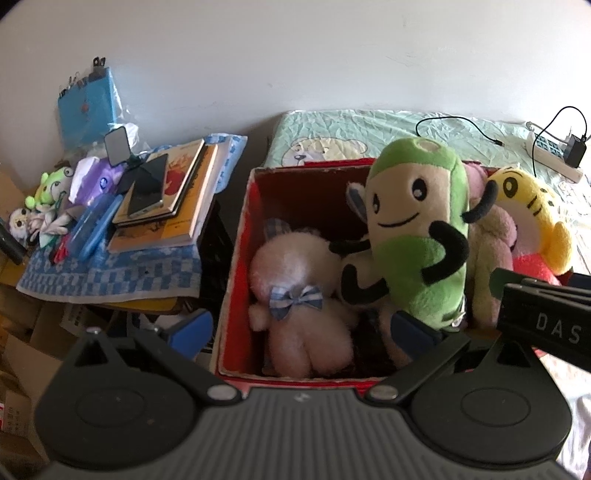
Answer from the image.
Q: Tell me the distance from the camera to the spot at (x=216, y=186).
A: ~45.7 cm
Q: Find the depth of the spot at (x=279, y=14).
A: ~39.9 cm
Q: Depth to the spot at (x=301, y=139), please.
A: ~50.2 cm
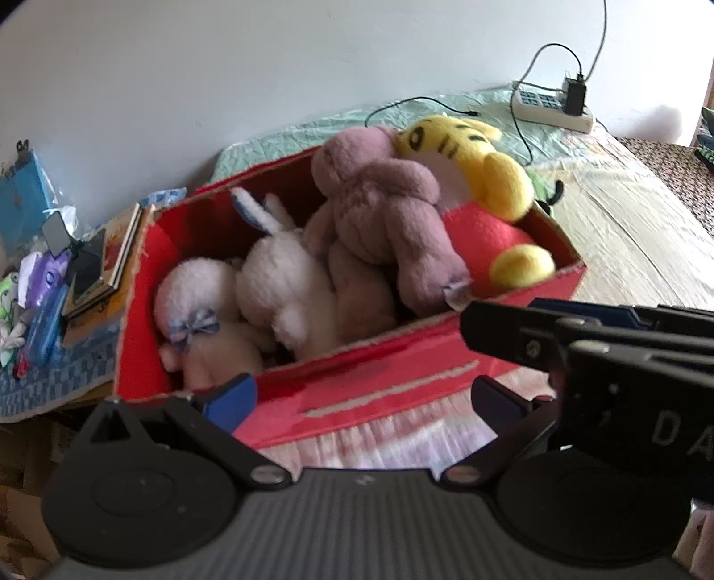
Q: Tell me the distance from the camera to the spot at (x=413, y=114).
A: ~54.4 cm
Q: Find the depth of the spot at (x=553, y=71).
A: ~55.4 cm
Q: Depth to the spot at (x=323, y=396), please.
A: ~17.8 cm
